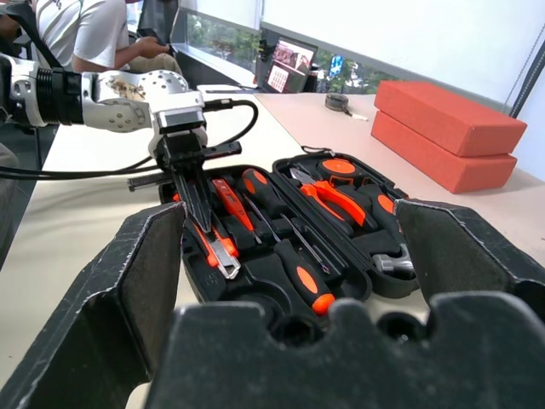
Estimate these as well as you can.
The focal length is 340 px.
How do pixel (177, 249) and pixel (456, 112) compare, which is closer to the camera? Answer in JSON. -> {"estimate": "pixel (177, 249)"}
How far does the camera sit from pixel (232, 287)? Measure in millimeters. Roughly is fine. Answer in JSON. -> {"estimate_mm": 287}
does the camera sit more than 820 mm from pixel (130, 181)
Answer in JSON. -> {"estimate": false}
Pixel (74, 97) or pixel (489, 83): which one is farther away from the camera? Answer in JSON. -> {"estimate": "pixel (489, 83)"}
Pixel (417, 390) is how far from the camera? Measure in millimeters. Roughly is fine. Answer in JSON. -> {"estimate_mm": 38}
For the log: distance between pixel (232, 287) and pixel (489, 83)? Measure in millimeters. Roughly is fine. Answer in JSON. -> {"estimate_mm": 821}
